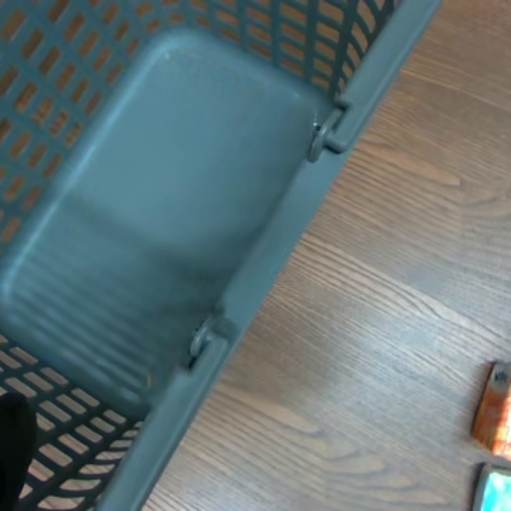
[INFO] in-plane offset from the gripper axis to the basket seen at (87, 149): 195 mm to the left and 35 mm down
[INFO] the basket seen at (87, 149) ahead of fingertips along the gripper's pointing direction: 393 mm
